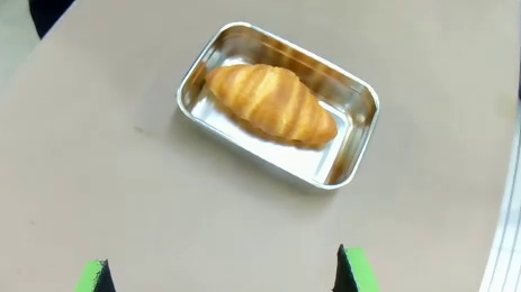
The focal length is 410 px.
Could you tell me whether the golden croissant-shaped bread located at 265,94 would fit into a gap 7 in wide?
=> yes
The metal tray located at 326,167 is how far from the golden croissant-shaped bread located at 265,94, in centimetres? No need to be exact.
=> 10 cm
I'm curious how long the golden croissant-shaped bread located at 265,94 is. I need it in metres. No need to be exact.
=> 0.13 m
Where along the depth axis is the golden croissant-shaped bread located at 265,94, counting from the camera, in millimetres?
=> 404 mm
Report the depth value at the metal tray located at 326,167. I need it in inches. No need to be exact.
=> 17 in
